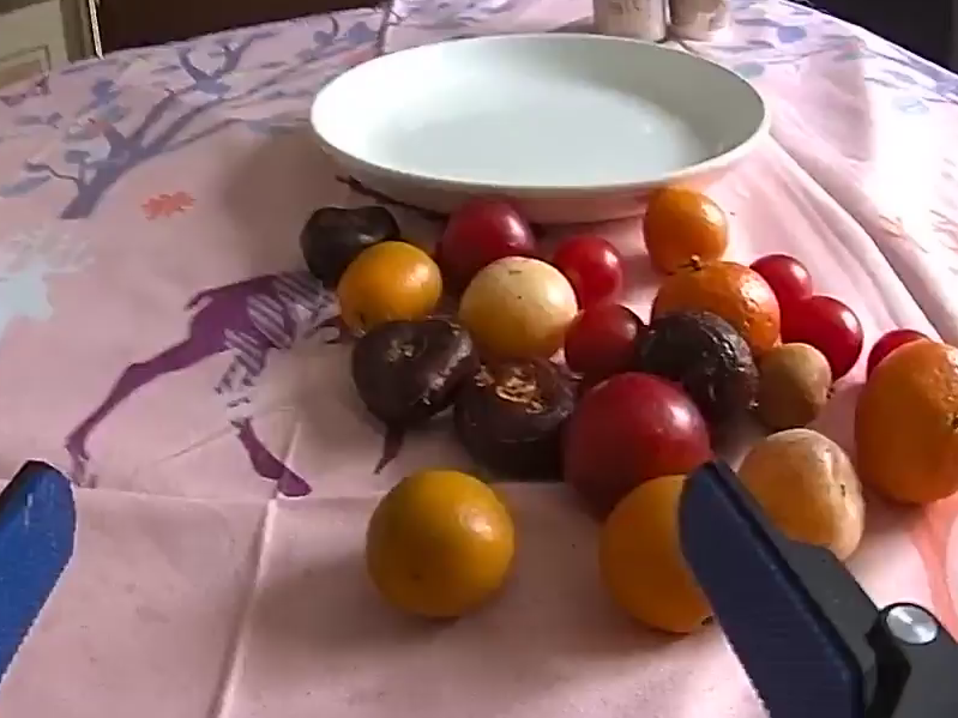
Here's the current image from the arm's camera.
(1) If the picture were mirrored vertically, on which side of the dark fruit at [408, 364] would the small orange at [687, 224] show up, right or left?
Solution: Right.
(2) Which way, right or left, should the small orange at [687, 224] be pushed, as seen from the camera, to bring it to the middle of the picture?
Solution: Left.
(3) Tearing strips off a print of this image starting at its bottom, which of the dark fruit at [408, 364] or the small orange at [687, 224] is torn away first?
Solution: The dark fruit.
